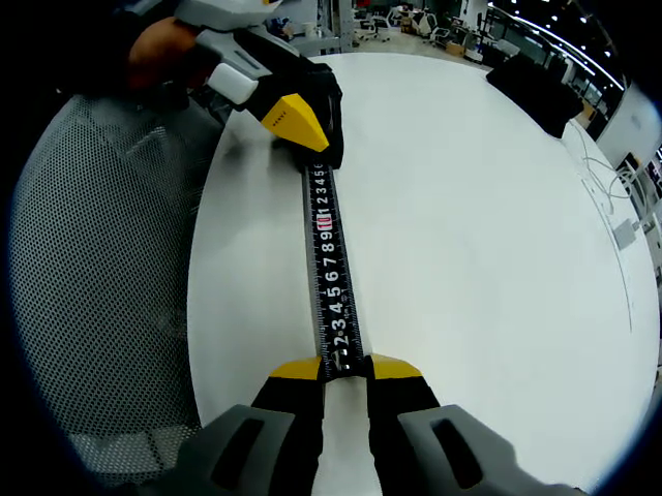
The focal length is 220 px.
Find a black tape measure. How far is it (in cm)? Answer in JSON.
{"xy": [334, 307], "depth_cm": 12.7}
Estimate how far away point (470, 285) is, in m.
0.14
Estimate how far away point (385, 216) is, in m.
0.17
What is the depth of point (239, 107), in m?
0.12
